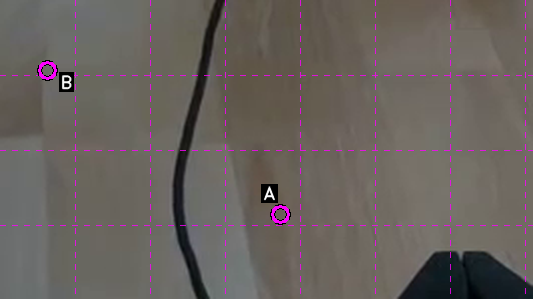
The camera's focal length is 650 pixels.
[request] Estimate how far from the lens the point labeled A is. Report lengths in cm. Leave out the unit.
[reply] 16.4
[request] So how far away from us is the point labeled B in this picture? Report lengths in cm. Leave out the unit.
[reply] 18.0
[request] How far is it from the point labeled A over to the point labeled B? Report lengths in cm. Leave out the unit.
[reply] 7.0
